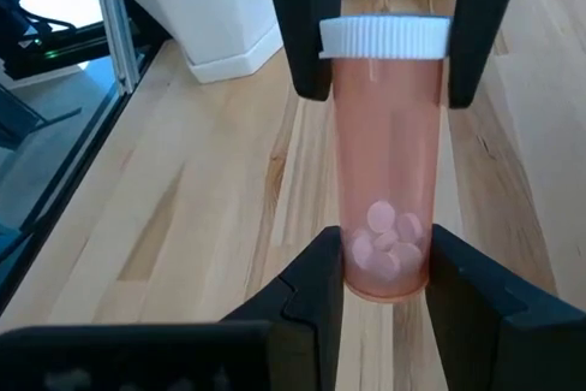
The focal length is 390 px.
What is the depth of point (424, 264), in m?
0.092
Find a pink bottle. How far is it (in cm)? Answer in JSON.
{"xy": [383, 48], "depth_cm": 7.4}
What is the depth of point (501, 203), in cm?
24.2
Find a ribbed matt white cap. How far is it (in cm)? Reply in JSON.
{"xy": [359, 36], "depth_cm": 7.4}
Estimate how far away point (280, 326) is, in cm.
4.2
